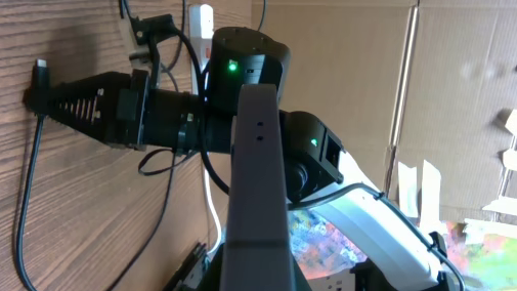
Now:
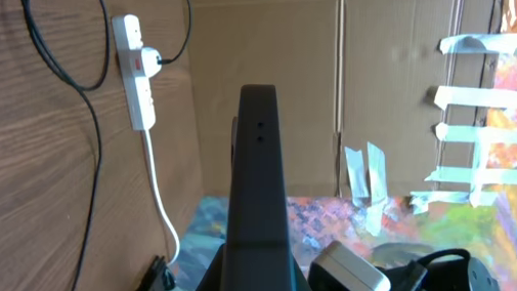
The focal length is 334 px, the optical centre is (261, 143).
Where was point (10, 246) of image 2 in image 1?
[79, 206]
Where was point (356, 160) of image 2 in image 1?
[409, 177]
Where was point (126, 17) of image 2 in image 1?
[202, 7]
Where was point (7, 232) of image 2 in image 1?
[78, 192]
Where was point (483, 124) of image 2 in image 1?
out of view
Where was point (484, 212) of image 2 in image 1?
out of view
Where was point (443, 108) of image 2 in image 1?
[515, 133]
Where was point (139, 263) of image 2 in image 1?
[183, 246]
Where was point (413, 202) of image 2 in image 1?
[466, 230]
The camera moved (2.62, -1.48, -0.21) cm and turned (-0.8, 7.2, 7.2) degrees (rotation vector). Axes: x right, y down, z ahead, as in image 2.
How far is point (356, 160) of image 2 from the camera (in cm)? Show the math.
In image 1: (409, 177)
Lens distortion: small
With the camera's turn undone = (409, 177) rotated by (0.8, -7.2, -7.2) degrees = (364, 155)
Shift in x = 364 − 356 = 8 px, too small to triangulate
Depth by eye ≈ 103.5 cm
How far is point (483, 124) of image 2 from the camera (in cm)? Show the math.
In image 1: out of view, so can't triangulate
Depth by eye ≈ 97.3 cm
